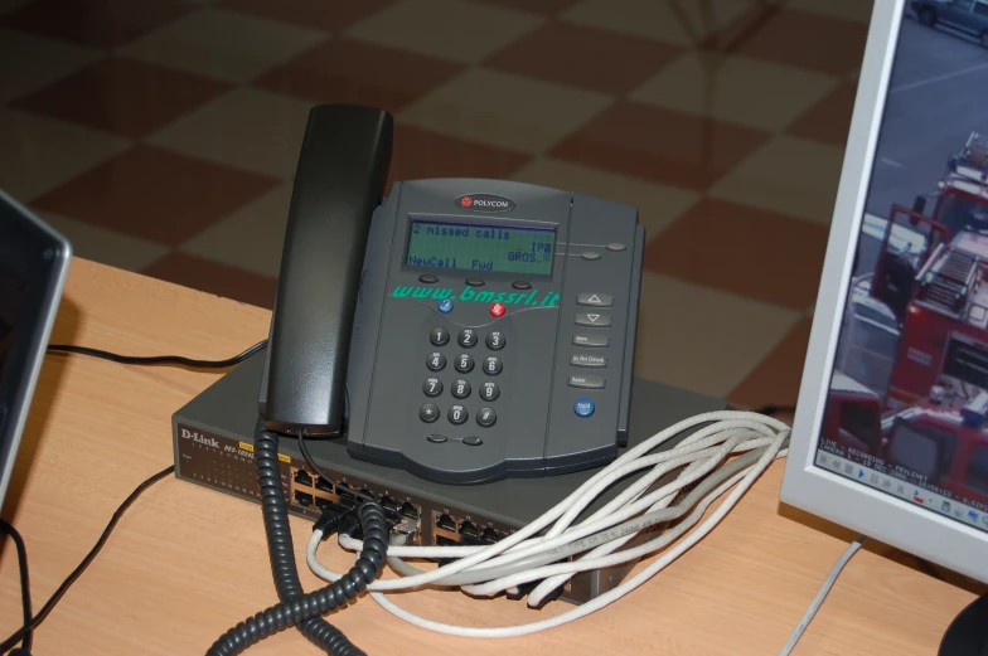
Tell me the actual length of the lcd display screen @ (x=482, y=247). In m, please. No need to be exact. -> 0.09 m.
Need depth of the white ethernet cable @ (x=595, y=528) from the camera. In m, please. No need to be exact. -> 0.98 m.
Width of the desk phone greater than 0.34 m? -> No.
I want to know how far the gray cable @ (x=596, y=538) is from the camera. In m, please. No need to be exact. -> 0.98 m.
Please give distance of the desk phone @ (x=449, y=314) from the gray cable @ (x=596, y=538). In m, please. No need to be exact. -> 0.16 m.
